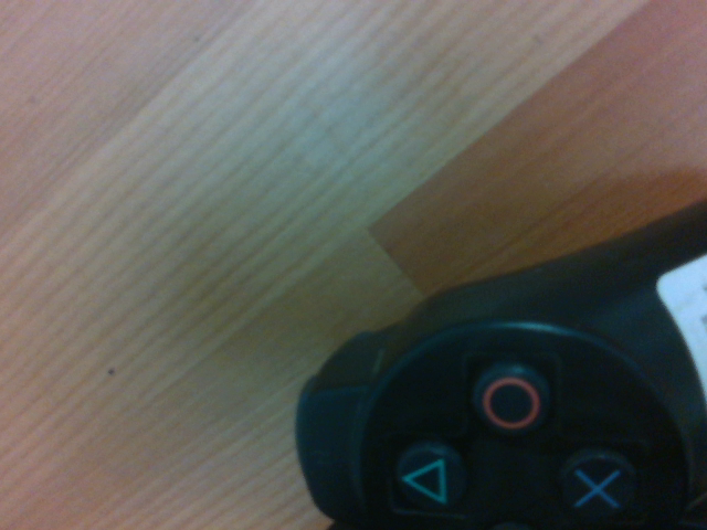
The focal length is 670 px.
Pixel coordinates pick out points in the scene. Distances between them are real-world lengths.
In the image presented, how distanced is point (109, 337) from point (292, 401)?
0.126 feet

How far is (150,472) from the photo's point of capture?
0.140m

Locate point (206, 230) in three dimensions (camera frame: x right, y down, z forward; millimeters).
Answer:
(-29, -5, 128)

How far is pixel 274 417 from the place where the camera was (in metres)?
0.136

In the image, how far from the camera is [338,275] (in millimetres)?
129

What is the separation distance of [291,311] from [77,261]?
0.139 ft

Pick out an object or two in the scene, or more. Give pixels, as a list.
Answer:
- gamepad (497,432)

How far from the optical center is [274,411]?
0.446 ft

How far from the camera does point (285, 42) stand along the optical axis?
0.120m

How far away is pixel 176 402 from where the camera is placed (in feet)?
0.448

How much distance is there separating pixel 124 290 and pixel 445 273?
2.47 inches

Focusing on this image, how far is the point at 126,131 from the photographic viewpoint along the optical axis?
12.5cm

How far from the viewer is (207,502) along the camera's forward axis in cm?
14.1

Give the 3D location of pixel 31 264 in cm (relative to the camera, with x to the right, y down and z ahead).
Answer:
(-6.3, 0.1, 13.1)
